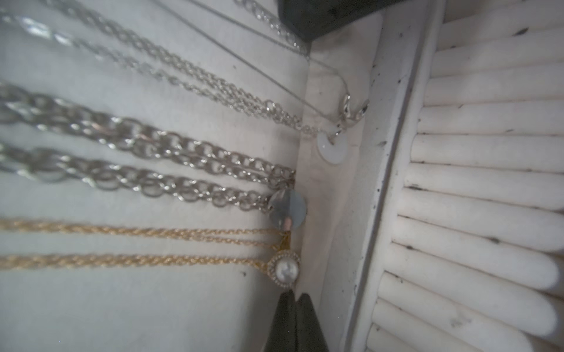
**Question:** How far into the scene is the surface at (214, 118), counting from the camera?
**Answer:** I'd say 7.0 cm.

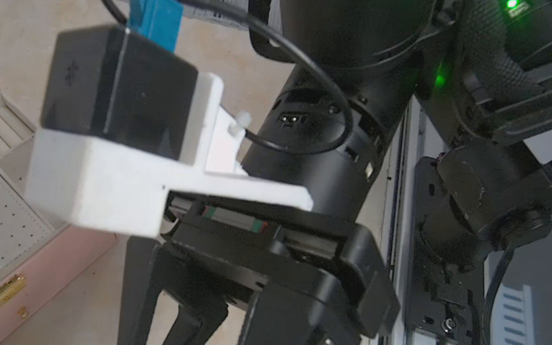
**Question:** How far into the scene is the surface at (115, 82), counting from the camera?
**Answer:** I'd say 8.8 cm.

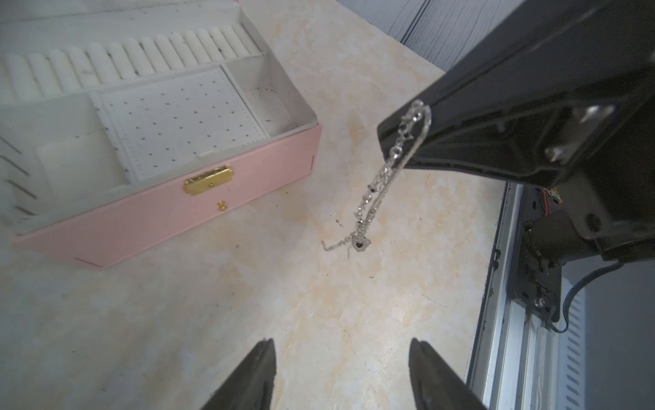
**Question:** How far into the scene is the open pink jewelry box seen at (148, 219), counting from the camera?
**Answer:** I'd say 18.0 cm.

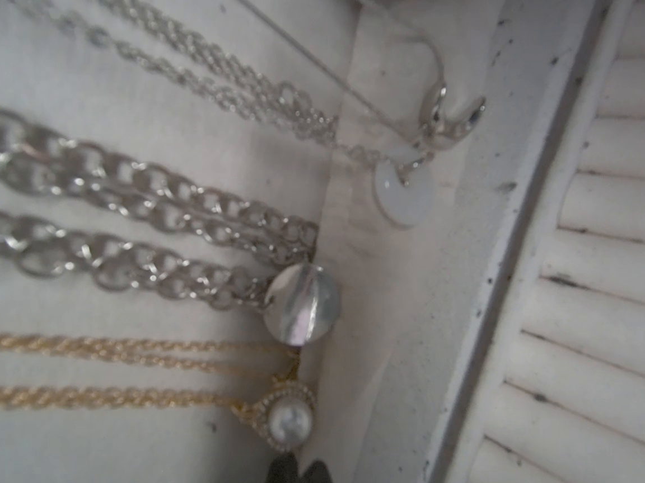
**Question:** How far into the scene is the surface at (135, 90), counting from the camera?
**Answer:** I'd say 6.3 cm.

